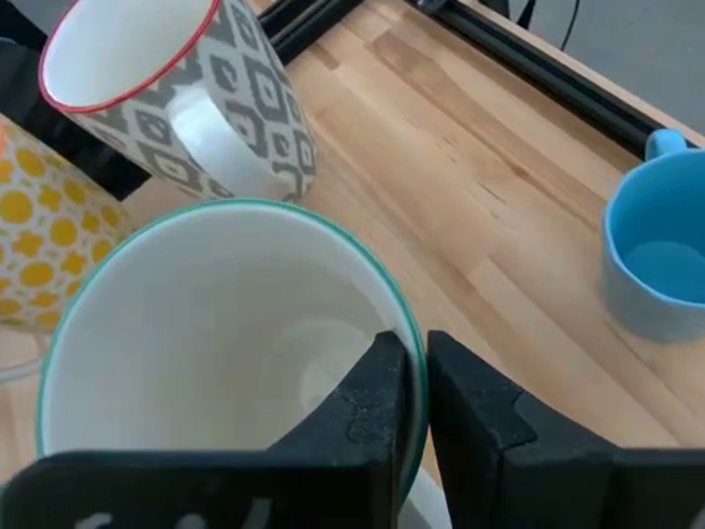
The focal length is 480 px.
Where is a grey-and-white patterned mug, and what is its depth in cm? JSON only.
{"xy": [162, 71], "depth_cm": 16.2}
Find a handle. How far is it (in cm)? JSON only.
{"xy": [664, 141], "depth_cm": 26.7}
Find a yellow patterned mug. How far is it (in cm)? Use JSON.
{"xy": [15, 222], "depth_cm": 18.1}
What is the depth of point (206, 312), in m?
0.141
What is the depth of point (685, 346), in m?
0.300
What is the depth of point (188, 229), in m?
0.121
